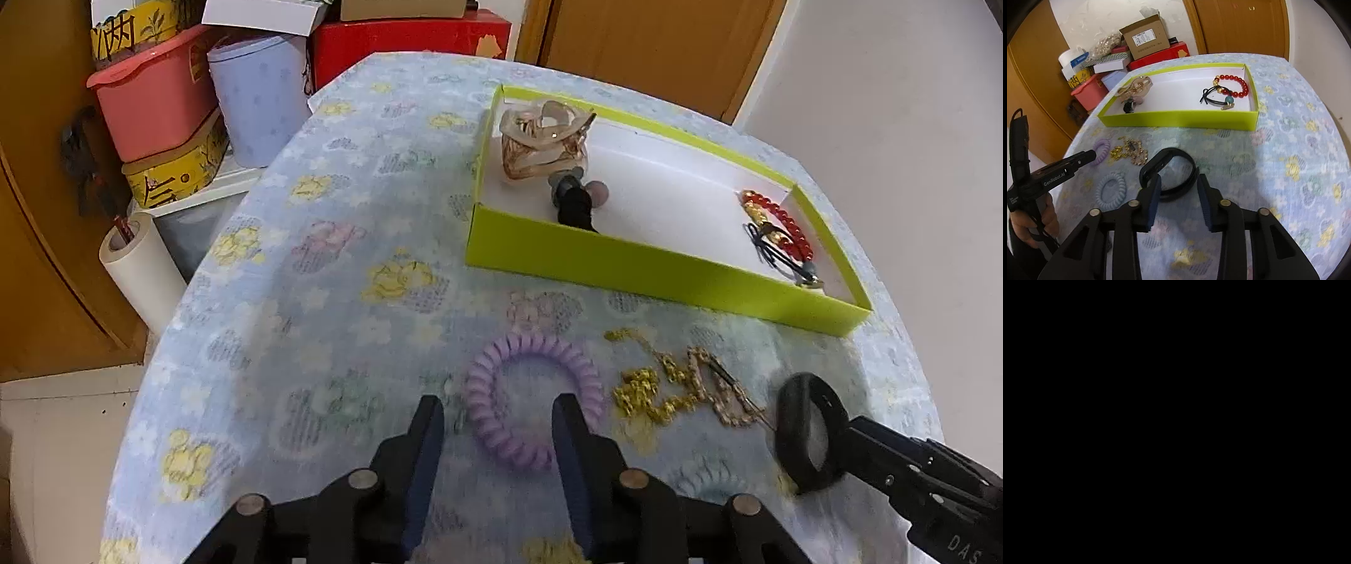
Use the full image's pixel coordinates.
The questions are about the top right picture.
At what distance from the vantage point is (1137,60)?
0.69 metres

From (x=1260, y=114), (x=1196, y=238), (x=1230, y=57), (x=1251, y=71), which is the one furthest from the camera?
(x=1230, y=57)

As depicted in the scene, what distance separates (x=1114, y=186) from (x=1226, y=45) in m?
1.07

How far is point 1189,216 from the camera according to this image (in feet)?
0.38

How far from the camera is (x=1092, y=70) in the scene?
642mm

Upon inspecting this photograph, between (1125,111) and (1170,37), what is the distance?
2.748 feet

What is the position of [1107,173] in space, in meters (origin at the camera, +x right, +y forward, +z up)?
(-0.107, 0.174, -0.044)

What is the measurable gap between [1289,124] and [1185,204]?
0.17 meters

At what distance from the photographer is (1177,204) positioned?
125mm

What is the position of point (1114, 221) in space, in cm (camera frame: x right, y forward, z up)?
(-3.7, 6.1, -4.5)

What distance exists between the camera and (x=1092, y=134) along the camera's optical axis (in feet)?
0.84

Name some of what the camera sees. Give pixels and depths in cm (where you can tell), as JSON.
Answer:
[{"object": "blue spiral tie", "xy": [1111, 190]}, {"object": "black wristband", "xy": [1170, 172], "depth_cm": 14.9}, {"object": "red bead bracelet", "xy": [1235, 84]}, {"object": "lime-green tray", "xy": [1179, 119], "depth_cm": 17.0}, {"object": "gold chain", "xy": [1130, 152]}, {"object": "purple spiral hair tie", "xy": [1104, 152]}]

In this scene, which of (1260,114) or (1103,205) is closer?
(1103,205)

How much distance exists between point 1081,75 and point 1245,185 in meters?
0.98

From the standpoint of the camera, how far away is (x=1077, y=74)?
57.9 centimetres

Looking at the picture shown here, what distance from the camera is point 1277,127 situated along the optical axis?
0.457 ft

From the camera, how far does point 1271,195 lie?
10.0cm

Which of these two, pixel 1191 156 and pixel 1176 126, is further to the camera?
pixel 1176 126
